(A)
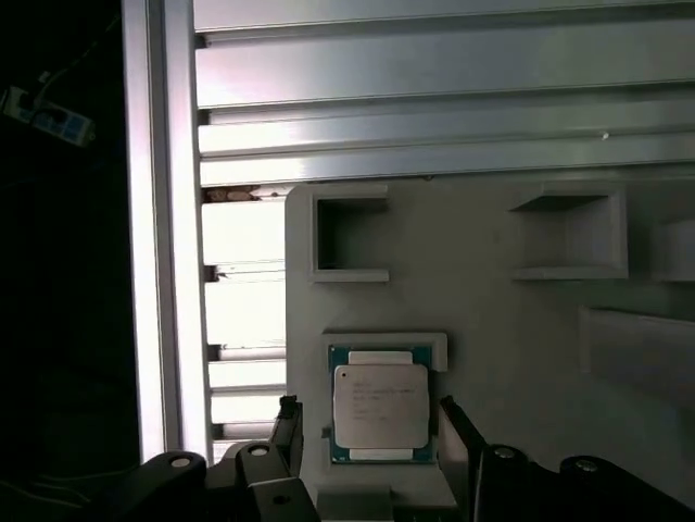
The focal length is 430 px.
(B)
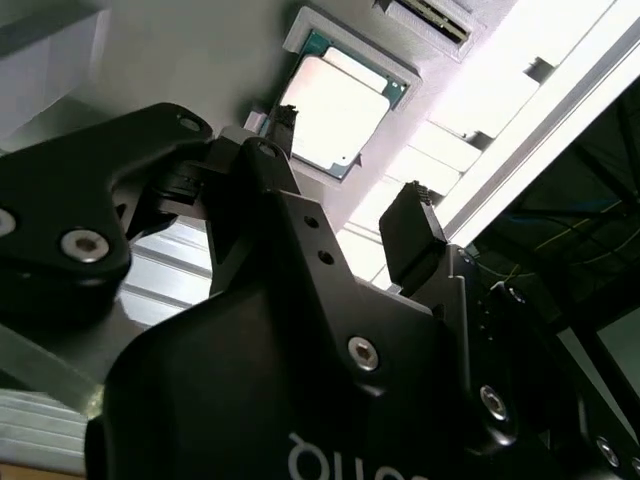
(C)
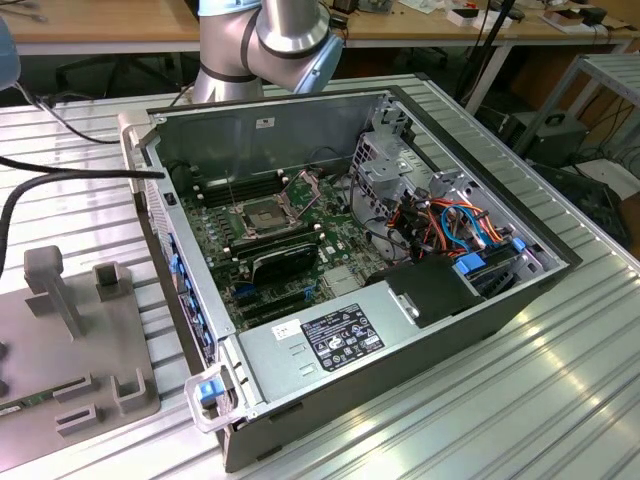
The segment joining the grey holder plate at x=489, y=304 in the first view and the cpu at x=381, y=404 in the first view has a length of 7.0 centimeters.
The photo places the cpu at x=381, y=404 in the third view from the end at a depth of 19.3 centimeters.
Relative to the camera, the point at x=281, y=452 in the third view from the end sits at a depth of 10.8 centimeters.
